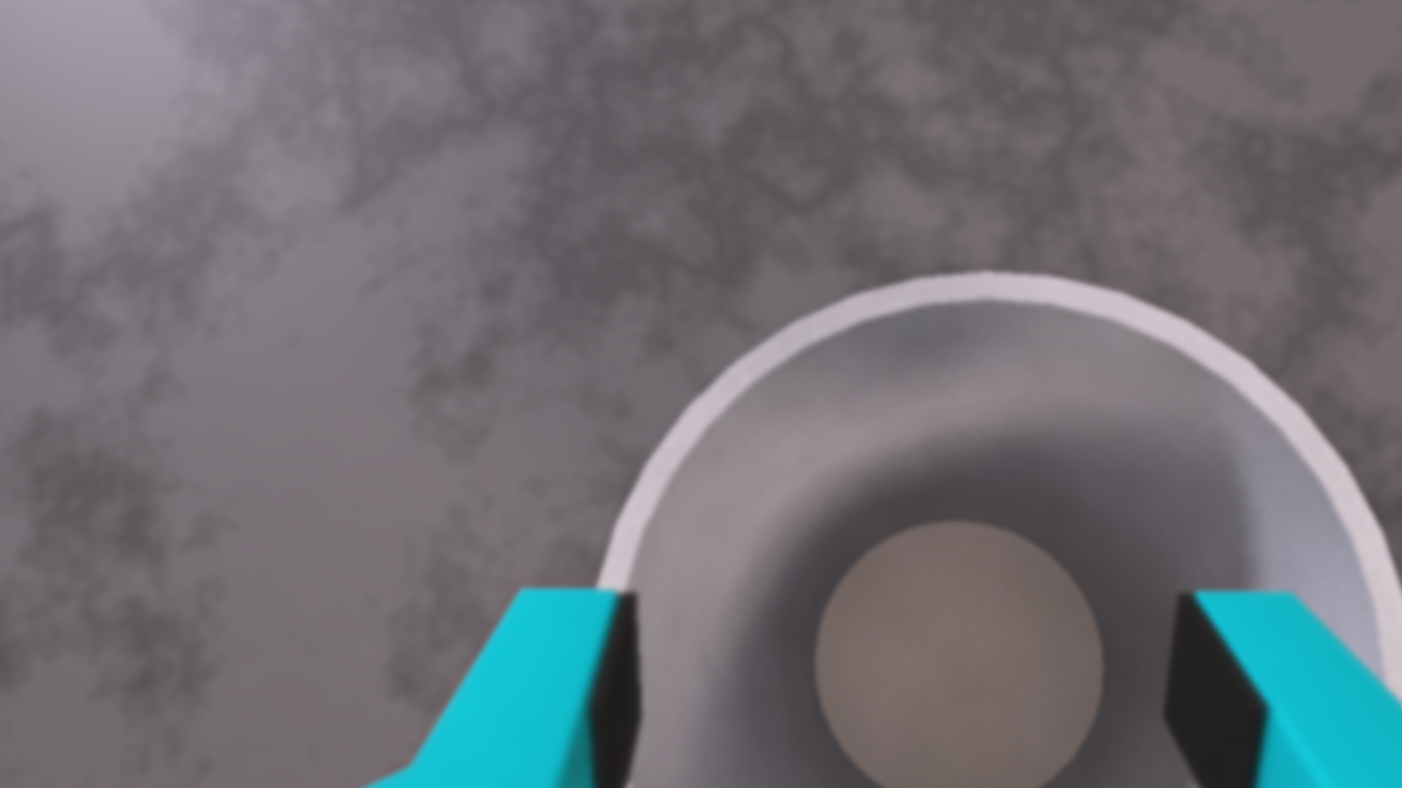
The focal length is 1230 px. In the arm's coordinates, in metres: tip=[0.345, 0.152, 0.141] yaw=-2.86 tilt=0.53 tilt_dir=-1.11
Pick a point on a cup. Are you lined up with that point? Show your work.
Cup: pixel (968, 629)
Going straight down, the gripper lands at: (912, 657)
Error right in the image ≈ 0.010 m
Error up in the image ≈ 0.005 m
Image right, in the arm's axes = (cos(yaw), sin(yaw)) = (cos(-2.86), sin(-2.86)) = (-0.961, -0.278)
Image up, in the arm's axes = (-sin(yaw), cos(yaw)) = (0.278, -0.961)
Move = error right × image right + error up × image up = 0.010 × (-0.961, -0.278) + 0.005 × (0.278, -0.961) = (-0.008, -0.008) m
Target = tip + move = (0.345, 0.152) + (-0.008, -0.008) = (0.337, 0.144) m
Length of the move = √((-0.008)² + (-0.008)²) = 0.011 m
Lined up (within 0.02 m)? 0.011 < 0.02, so yes
